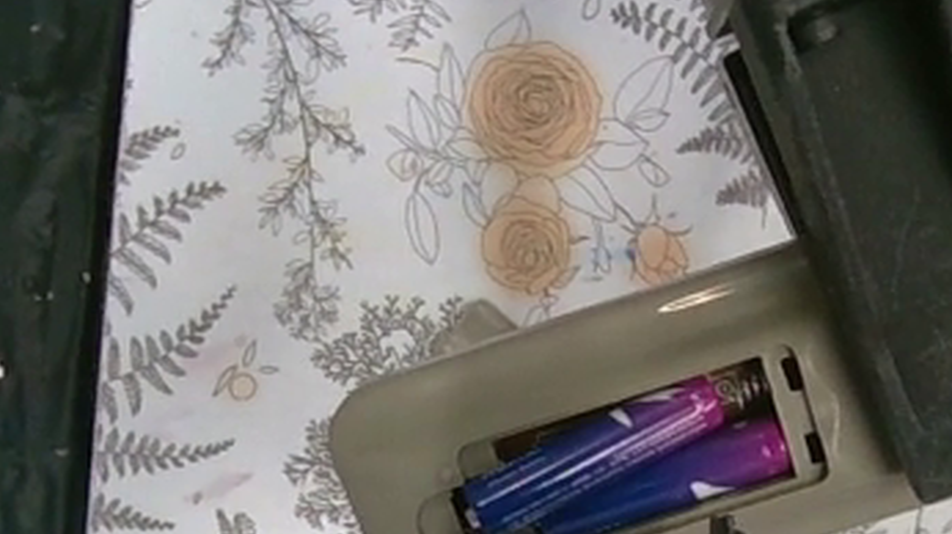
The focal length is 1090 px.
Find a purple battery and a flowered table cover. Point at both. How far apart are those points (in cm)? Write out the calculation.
Purple battery: pixel (645, 428), depth: about 17.0 cm
Flowered table cover: pixel (425, 86), depth: about 31.3 cm
Difference across the image: about 11.5 cm
Depth difference = 31.3 - 17.0 = 14.3 cm
Total distance = sqrt(difference across the image^2 + depth difference^2) = sqrt(11.5^2 + 14.3^2) = 18.4 cm
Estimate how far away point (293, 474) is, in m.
0.306
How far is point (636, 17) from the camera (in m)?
0.324
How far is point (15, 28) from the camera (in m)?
0.295
